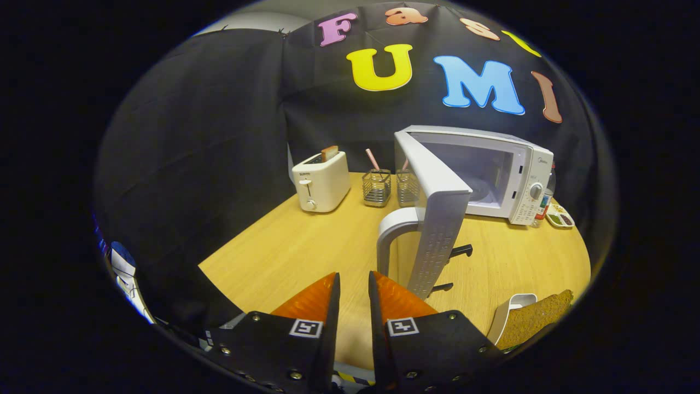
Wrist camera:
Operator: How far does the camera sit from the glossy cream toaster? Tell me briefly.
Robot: It's 49.0cm away.
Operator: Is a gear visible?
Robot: nope
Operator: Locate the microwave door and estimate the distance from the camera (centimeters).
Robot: 437,219, 9.7cm
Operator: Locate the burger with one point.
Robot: I can't tell, because I don't see any burger.
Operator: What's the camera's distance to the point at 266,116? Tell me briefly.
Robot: 71.2cm from the camera.
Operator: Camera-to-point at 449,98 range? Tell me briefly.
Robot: The depth is 51.2cm.
